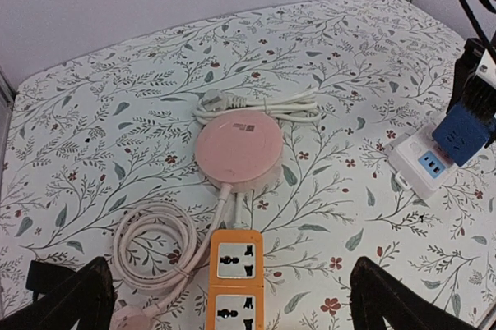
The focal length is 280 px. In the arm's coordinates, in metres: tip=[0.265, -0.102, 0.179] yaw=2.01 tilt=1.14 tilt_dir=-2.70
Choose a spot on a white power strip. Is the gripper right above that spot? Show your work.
White power strip: at (424, 167)
Where the gripper would land: (232, 309)
Error right in the image: about 0.238 m
Error up in the image: about 0.137 m
Image right, in the arm's axes = (cos(yaw), sin(yaw)) = (cos(2.01), sin(2.01)) = (-0.425, 0.905)
Image up, in the arm's axes = (-sin(yaw), cos(yaw)) = (-0.905, -0.425)
Move = error right * image right + error up * image up = 0.238 * (-0.425, 0.905) + 0.137 * (-0.905, -0.425) = (-0.225, 0.157) m
Goal = tip + move = (0.265, -0.102) + (-0.225, 0.157) = (0.040, 0.055) m
Distance to move = sqrt((-0.225)^2 + 0.157^2) = 0.274 m
Lined up (within 0.02 m)? 0.274 >= 0.02, so no
